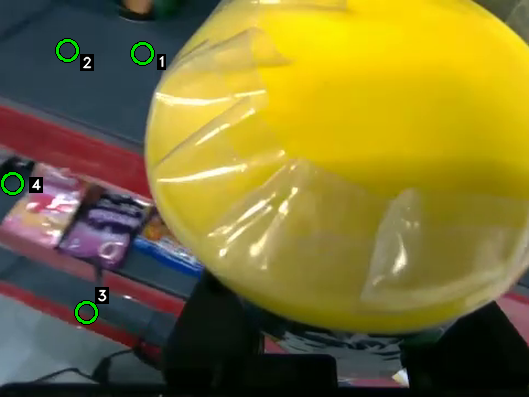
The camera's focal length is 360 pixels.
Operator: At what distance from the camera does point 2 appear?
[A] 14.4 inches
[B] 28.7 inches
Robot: [A] 14.4 inches
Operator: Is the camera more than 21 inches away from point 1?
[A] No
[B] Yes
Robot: [A] No
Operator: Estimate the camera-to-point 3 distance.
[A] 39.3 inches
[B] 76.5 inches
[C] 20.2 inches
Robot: [A] 39.3 inches
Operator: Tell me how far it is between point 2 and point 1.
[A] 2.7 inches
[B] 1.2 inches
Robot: [A] 2.7 inches
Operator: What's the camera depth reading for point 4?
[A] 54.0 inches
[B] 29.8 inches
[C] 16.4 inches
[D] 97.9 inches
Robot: [B] 29.8 inches
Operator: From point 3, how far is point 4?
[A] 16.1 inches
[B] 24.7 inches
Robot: [A] 16.1 inches
